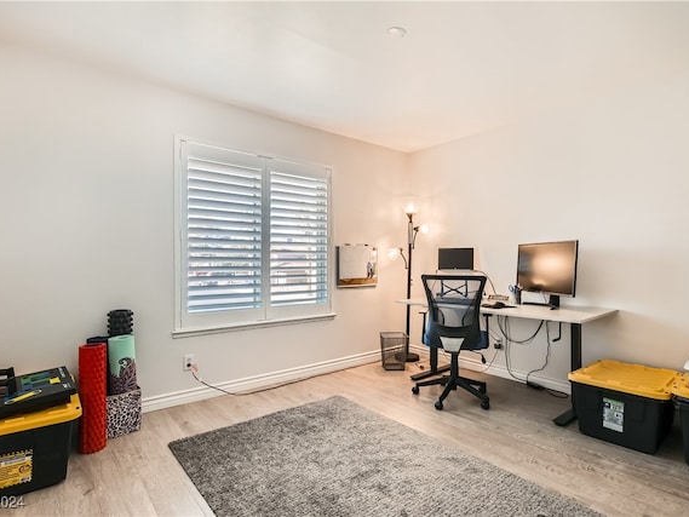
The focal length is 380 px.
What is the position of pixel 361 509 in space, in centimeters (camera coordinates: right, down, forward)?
(8, 118, 180)

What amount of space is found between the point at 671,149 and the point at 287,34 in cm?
283

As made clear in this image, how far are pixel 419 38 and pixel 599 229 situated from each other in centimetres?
216

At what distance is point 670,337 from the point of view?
2801mm

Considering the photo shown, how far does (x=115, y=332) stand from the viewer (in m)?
2.63

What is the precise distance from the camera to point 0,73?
2.36 meters

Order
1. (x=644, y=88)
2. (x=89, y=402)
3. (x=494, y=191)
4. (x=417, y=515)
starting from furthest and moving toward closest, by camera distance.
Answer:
(x=494, y=191), (x=644, y=88), (x=89, y=402), (x=417, y=515)

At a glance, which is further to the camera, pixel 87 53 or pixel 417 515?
pixel 87 53

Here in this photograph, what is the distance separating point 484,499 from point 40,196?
3.14 meters

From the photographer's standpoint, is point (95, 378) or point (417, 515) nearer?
point (417, 515)

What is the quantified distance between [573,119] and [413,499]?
10.6ft

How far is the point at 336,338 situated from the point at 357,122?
2222 millimetres

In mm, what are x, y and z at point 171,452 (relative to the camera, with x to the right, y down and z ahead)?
(-1044, 1168, 2303)

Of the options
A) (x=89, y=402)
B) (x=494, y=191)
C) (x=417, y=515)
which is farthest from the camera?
(x=494, y=191)

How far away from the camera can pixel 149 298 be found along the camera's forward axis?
2.90 meters

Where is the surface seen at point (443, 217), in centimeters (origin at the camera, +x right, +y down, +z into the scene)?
(114, -47, 440)

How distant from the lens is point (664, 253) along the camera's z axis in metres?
2.82

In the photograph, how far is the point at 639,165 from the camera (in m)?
2.94

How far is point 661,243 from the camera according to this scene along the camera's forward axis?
2832mm

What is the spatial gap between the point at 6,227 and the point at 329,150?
8.95 ft

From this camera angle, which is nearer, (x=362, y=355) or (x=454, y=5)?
(x=454, y=5)

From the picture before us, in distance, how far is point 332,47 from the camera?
242cm

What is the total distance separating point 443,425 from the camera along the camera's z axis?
8.91 feet
